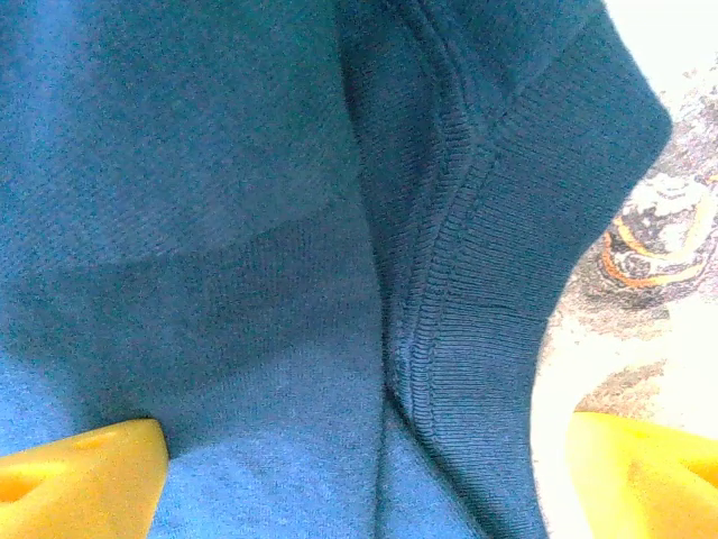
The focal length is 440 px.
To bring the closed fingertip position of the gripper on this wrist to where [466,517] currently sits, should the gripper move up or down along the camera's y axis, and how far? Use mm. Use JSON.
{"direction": "down", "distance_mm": 20}

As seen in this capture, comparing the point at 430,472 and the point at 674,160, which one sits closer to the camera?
the point at 674,160

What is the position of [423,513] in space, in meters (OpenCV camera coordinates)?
(0.014, 0.055, 0.099)

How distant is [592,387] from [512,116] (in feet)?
0.18

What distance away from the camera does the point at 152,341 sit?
0.08 meters

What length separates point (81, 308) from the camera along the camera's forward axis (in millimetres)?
79

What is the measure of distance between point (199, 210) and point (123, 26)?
29 mm

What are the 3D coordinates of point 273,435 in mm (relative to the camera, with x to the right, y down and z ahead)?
(-18, 34, 91)

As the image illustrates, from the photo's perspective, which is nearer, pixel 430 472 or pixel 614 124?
pixel 614 124

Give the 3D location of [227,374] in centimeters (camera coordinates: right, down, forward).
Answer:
(-2.6, 2.1, 8.6)

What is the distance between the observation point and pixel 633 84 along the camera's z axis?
0.07 metres

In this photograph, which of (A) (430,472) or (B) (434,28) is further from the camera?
(A) (430,472)

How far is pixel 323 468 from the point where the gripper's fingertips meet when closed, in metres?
0.01

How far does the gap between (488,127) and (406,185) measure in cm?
1.7

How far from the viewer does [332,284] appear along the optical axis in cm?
8.3

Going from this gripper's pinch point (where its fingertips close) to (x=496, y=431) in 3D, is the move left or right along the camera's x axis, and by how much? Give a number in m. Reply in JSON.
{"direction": "right", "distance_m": 0.028}

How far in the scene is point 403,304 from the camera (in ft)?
0.28

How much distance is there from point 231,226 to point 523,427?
7.2 cm

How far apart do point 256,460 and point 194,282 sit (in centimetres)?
4.2

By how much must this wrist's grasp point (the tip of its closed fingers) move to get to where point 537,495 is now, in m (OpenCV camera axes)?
(0.039, 0.016, 0.005)

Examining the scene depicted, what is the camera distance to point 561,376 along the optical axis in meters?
0.09

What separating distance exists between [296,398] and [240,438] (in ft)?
0.05

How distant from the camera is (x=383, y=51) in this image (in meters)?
0.07

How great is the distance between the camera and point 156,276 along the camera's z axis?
0.08 metres

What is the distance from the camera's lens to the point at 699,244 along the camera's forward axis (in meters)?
0.07
